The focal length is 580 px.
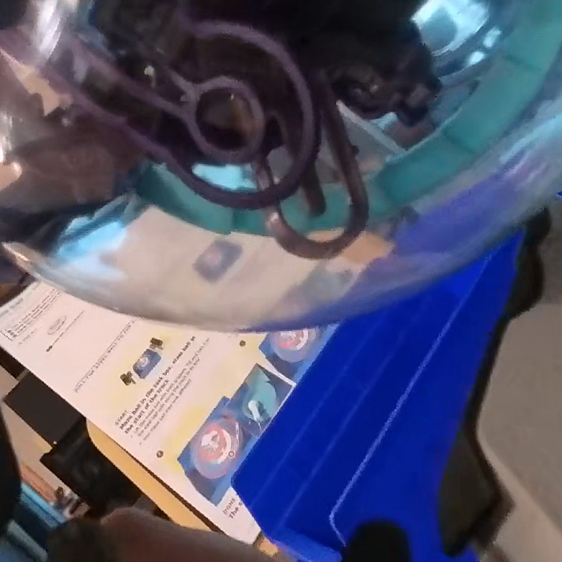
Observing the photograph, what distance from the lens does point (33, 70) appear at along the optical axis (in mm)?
70

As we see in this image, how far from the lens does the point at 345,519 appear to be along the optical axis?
1.004 feet

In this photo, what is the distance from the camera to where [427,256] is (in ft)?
0.338

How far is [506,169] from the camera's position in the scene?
0.317 feet
